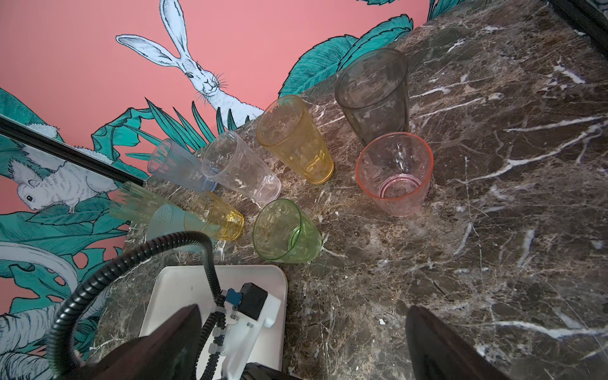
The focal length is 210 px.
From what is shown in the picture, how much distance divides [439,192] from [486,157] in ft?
0.230

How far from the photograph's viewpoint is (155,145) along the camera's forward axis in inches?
27.25

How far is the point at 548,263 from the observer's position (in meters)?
0.220

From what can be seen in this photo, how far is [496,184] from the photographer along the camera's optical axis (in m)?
0.266

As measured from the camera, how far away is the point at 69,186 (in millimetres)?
674

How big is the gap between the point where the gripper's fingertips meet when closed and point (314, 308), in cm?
25.1

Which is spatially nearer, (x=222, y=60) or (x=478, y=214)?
(x=478, y=214)

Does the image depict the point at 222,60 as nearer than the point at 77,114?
Yes

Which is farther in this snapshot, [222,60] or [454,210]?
[222,60]

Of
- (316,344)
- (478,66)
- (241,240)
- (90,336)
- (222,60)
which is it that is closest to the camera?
(316,344)

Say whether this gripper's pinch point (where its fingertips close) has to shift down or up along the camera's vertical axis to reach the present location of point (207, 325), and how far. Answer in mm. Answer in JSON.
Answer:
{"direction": "down", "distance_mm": 75}

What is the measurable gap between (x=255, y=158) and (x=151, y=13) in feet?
1.110

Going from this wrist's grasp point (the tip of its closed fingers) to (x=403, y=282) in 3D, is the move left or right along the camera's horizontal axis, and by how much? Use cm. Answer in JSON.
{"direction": "right", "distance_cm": 13.4}

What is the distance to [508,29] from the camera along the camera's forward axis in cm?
33.1

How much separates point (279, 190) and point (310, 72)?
0.285m

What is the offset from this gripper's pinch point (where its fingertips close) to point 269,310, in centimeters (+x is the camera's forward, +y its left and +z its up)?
(15.1, 3.5, -7.3)

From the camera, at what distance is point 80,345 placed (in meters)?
0.611

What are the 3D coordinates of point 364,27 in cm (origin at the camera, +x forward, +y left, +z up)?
(43.8, -13.0, 32.5)

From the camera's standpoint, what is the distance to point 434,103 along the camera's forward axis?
0.347 metres

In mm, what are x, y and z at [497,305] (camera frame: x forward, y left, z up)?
(227, -210, -108)

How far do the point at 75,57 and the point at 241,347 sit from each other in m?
0.660

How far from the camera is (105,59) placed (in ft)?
1.559

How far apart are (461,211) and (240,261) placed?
37.8 centimetres

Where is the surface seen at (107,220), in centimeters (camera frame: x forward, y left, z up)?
(74.0, 67.1, -7.8)

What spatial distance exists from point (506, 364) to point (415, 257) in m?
0.118

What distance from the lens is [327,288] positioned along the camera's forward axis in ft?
1.059

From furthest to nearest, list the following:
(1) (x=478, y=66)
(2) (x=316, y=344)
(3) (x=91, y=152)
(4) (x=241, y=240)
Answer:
(3) (x=91, y=152), (4) (x=241, y=240), (1) (x=478, y=66), (2) (x=316, y=344)
